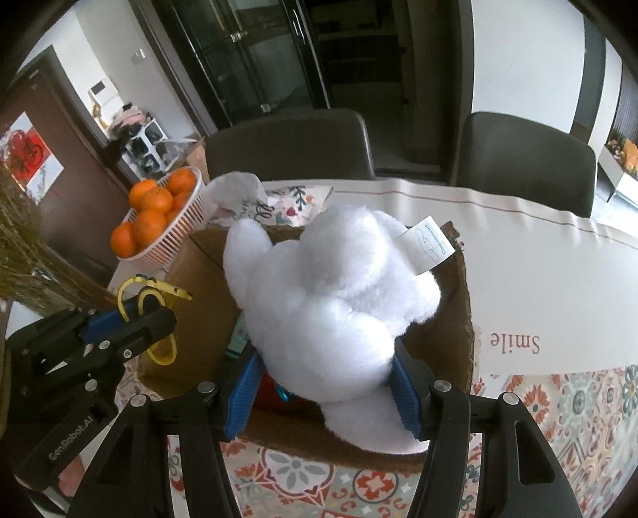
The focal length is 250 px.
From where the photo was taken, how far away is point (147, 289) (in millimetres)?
114

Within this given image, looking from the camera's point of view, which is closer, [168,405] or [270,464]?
[168,405]

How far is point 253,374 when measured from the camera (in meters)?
0.09

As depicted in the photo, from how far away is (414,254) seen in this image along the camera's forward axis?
8.8 centimetres

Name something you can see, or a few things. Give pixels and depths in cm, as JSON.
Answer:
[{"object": "box", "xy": [459, 339], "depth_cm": 12.7}, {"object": "white plush toy", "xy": [331, 299], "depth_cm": 8.7}]

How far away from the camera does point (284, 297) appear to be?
9.2 cm

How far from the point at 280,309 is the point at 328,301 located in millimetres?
19

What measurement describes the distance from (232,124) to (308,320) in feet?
5.58

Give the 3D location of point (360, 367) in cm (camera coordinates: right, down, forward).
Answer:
(1.3, 3.3, 8.3)

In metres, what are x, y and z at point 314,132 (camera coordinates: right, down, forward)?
(-0.014, -0.250, 0.382)

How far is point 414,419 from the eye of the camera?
0.07 m

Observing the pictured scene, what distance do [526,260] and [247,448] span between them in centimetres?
45.6

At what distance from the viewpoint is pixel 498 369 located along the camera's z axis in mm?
217

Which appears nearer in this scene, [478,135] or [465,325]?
[465,325]

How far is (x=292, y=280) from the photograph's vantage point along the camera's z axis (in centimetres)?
9.5

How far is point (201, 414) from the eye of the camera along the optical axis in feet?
0.20

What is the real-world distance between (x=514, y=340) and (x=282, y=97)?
4.820ft
